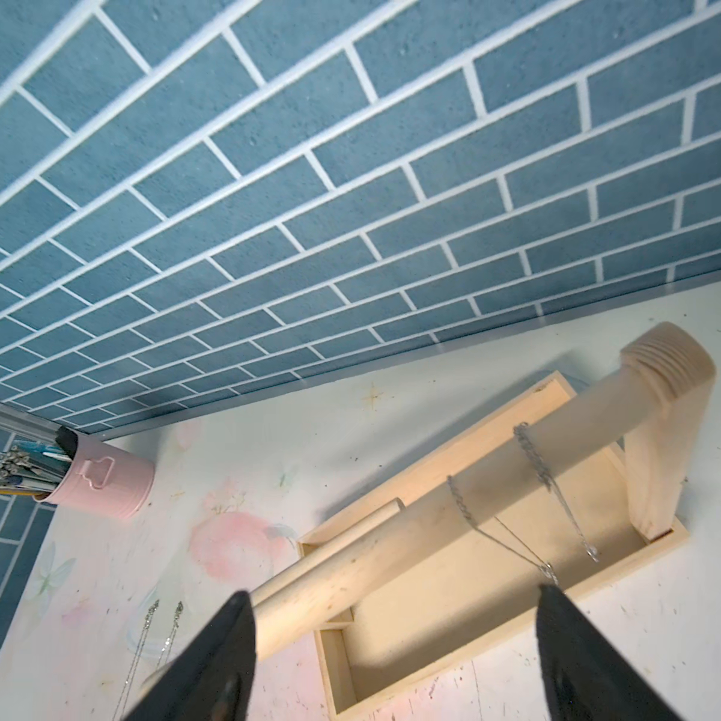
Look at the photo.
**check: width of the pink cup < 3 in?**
No

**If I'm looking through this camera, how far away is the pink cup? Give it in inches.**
Roughly 22.7 in

